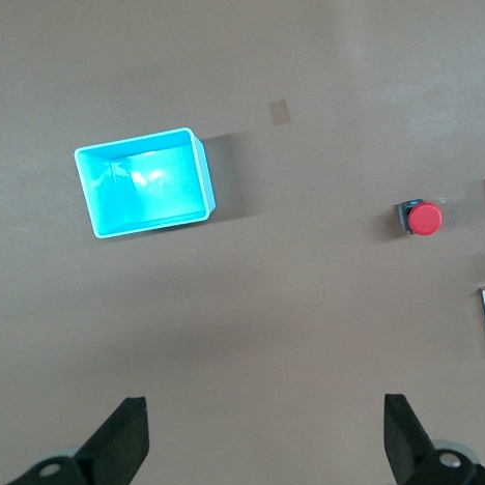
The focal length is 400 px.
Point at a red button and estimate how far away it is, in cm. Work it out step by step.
Pixel: (425, 218)
Opposite edges: (408, 219), (441, 219)
Size in the image = 441 - 408 = 33 px
Physical size ~ 3.9 cm
Distance from the camera = focal length * physical size / size in the image = 400 * 3.9 / 33 = 47.3 cm
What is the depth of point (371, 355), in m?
0.583
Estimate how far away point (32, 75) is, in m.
0.526
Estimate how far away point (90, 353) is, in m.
0.594
